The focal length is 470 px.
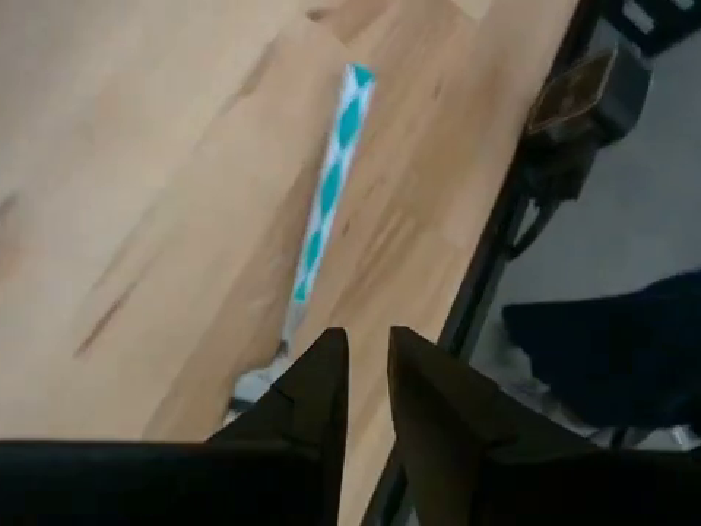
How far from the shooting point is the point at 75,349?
16.3 cm

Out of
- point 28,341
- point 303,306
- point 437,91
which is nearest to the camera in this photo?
point 28,341

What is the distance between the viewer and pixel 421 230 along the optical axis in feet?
0.780

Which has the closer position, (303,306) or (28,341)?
(28,341)

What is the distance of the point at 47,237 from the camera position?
0.548 feet

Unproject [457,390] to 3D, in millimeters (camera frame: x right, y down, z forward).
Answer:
(16, 20, 73)

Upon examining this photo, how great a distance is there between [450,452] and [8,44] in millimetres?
216

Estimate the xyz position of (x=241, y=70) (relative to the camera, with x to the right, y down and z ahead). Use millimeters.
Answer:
(-51, -89, 215)

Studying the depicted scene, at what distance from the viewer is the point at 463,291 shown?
0.789ft

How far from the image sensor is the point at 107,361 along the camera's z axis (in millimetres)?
167

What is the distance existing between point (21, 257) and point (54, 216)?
19 millimetres

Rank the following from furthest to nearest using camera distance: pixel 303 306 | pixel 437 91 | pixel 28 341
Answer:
pixel 437 91, pixel 303 306, pixel 28 341

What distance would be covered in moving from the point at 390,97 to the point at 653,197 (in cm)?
147.7

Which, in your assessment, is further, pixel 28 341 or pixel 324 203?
pixel 324 203

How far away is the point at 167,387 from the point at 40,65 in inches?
5.43

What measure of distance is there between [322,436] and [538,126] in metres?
0.244

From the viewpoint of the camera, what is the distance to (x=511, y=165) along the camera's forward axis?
0.273m

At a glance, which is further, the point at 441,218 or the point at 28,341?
the point at 441,218

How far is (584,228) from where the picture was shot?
4.295 feet

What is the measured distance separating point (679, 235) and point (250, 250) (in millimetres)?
1609

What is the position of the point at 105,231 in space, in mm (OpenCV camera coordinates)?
(-95, -12, 176)

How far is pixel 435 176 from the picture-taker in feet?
0.818

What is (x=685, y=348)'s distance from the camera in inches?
18.94
